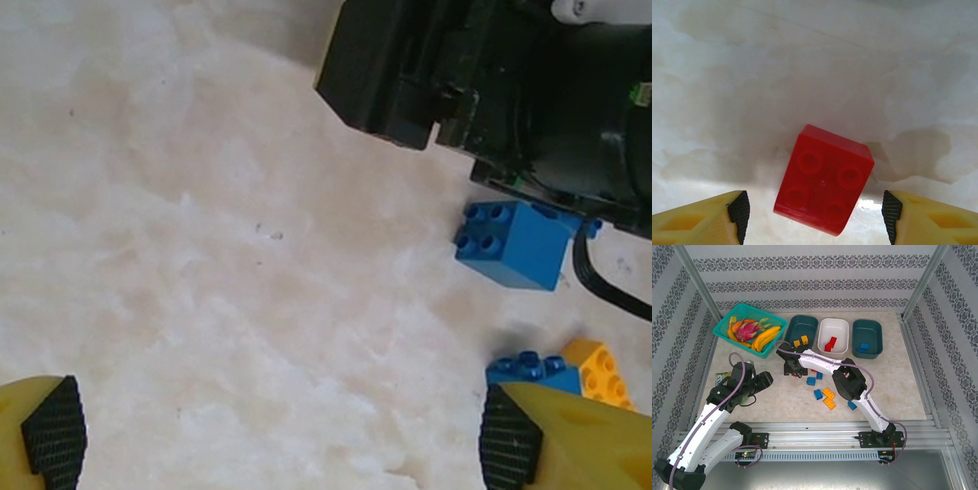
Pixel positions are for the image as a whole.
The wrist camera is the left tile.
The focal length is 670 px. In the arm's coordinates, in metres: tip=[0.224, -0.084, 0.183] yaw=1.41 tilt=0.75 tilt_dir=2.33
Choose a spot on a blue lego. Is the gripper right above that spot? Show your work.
Blue lego: pixel (517, 242)
Where the gripper would land: (51, 310)
Offset right in the image ≈ 0.202 m
Offset up in the image ≈ 0.027 m
Image right, in the arm's axes = (cos(yaw), sin(yaw)) = (cos(1.41), sin(1.41)) = (0.160, 0.987)
Image up, in the arm's axes = (-sin(yaw), cos(yaw)) = (-0.987, 0.160)
Move = offset right × image right + offset up × image up = 0.202 × (0.160, 0.987) + 0.027 × (-0.987, 0.160) = (0.006, 0.204) m
Goal = tip + move = (0.224, -0.084) + (0.006, 0.204) = (0.230, 0.120) m
Length of the move = √(0.006² + 0.204²) = 0.204 m
Lined up (within 0.02 m)? 0.204 ≥ 0.02, so no
